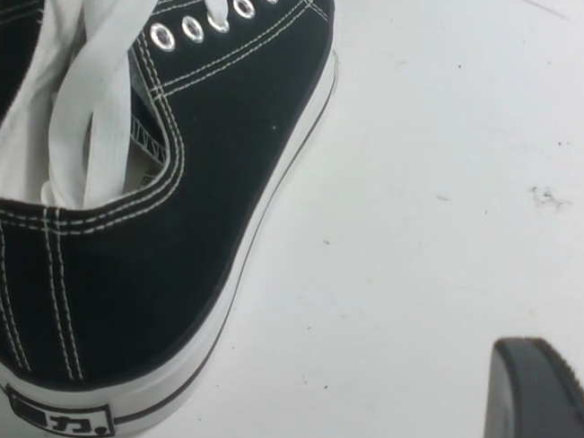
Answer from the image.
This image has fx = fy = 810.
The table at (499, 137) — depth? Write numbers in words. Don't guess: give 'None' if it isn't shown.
thirty-five centimetres
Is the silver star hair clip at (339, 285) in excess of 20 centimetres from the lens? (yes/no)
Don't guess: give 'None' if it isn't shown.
None
